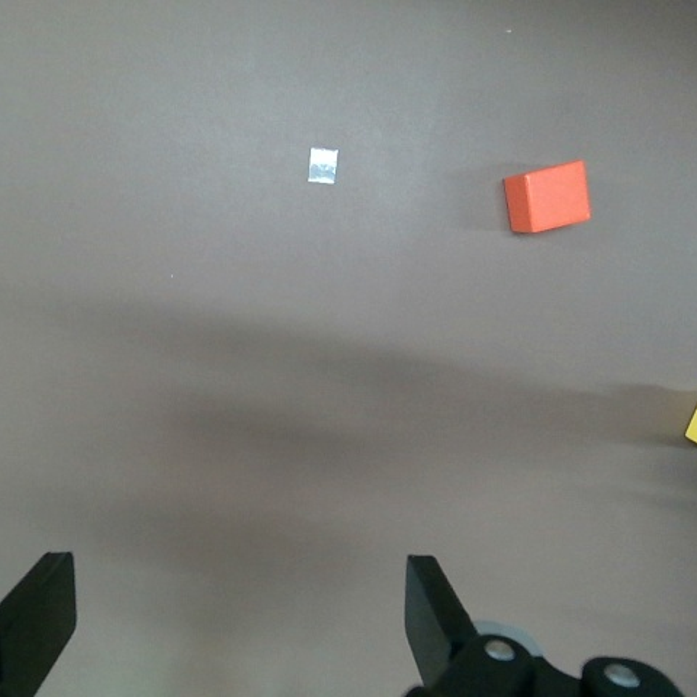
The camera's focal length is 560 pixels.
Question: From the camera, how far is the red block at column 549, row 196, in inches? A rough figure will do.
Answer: 18

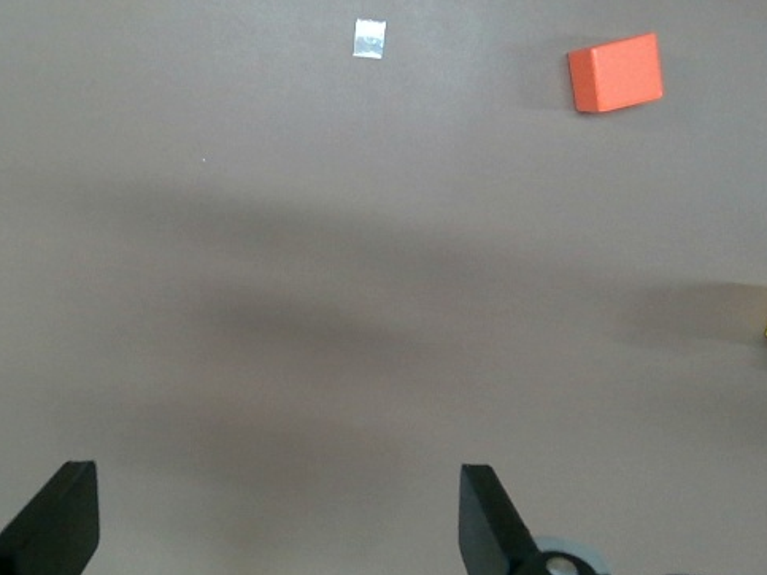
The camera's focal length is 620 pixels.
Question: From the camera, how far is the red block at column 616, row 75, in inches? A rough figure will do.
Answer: 18

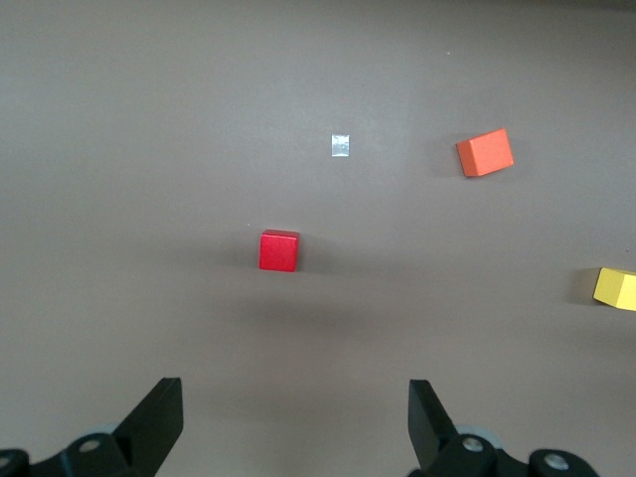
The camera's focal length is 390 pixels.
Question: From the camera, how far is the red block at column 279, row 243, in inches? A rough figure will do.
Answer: 20

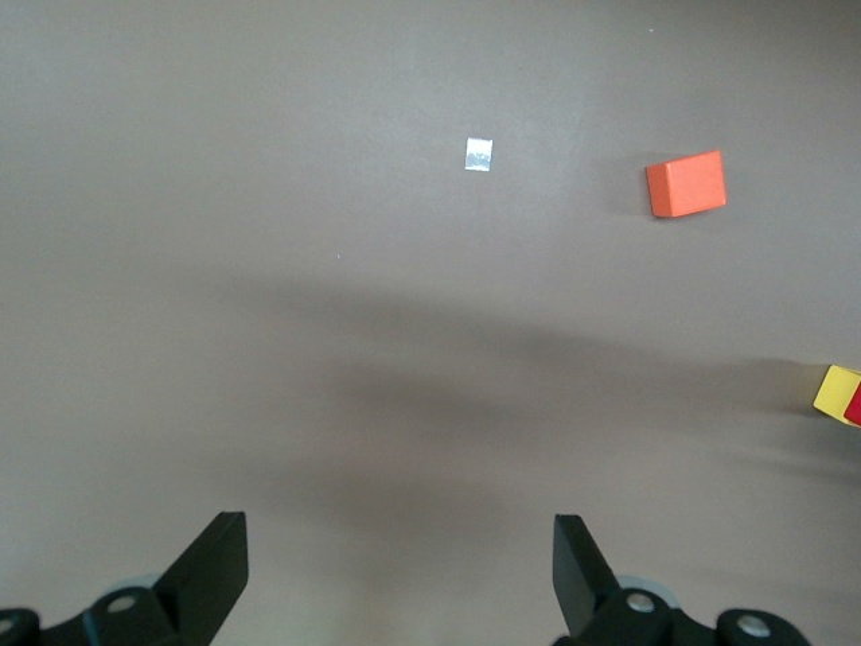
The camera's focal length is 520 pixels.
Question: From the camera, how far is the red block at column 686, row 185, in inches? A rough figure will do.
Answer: 18

